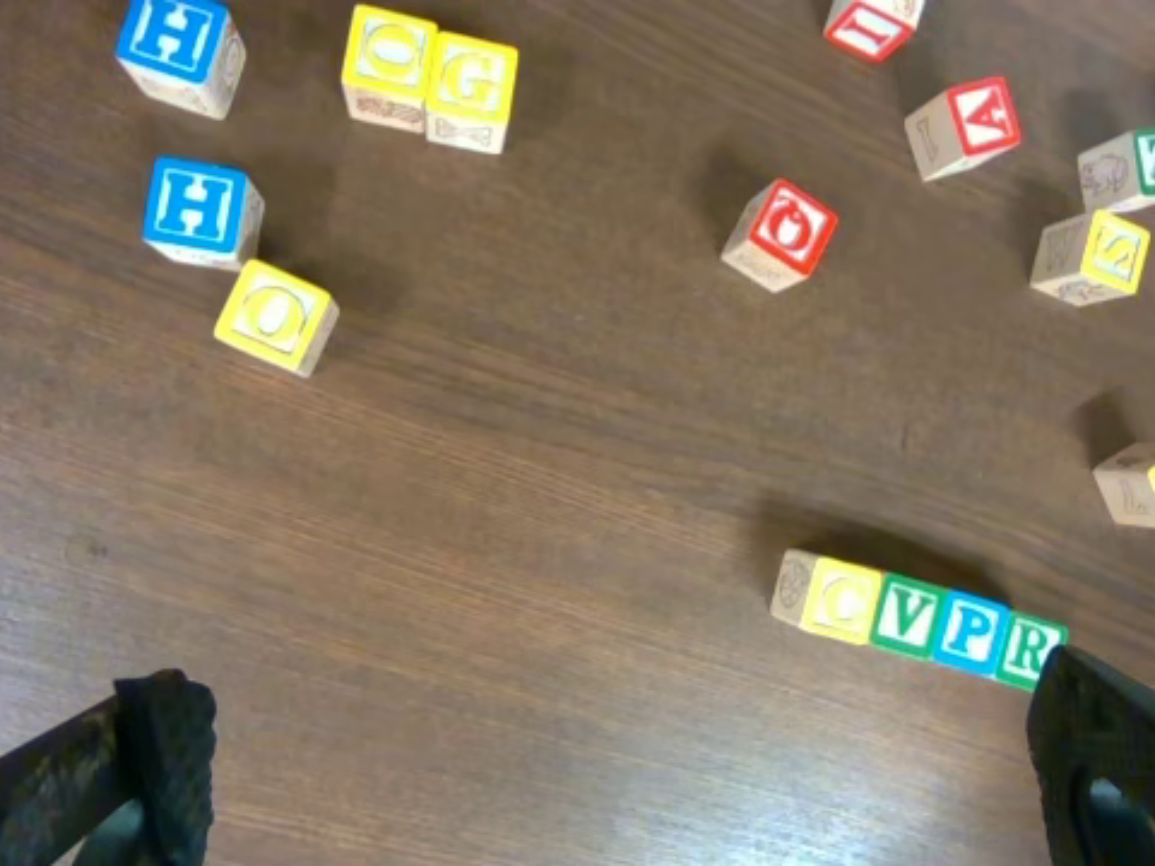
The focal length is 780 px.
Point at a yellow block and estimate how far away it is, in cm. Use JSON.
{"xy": [277, 313], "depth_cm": 27.2}
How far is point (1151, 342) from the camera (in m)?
0.387
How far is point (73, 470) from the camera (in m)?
0.285
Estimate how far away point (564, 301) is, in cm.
32.4
